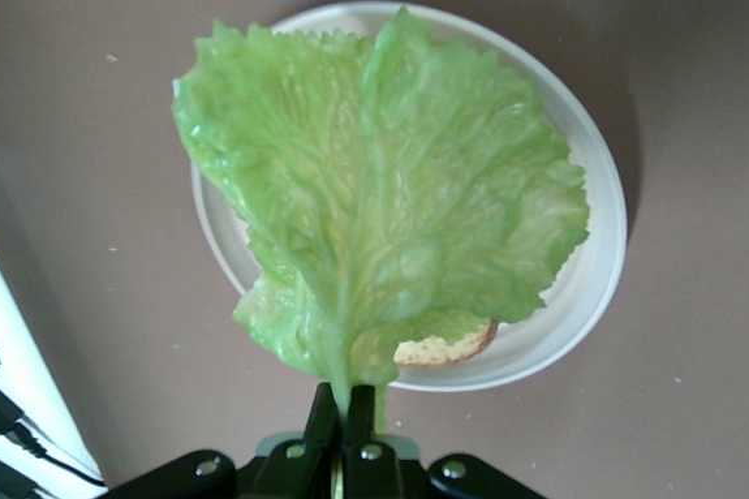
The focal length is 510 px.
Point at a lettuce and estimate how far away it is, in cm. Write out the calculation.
Location: (400, 177)
Edge pixels: (303, 33), (456, 338)
Size in pixels = √((456 - 303)² + (338 - 33)²) = 341 px
Actual size ≈ 9.1 cm
Depth = focal length × actual size / size in pixels = 510 × 9.1 / 341 = 13.6 cm
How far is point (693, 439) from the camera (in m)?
0.271
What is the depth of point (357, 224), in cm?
12.8
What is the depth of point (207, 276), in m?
0.325
